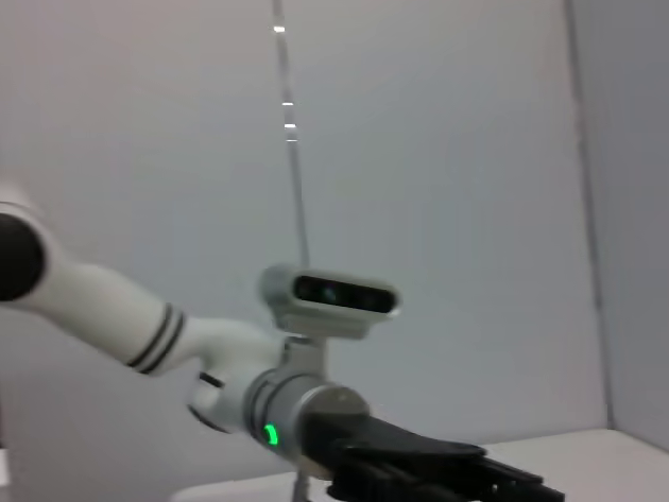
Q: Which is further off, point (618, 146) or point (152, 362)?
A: point (618, 146)
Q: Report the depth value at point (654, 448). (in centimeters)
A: 80.0
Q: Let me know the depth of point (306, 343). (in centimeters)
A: 48.9
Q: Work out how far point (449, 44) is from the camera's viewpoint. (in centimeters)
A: 86.6
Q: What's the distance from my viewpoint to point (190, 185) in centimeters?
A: 83.1
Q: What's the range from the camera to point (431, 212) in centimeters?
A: 86.7
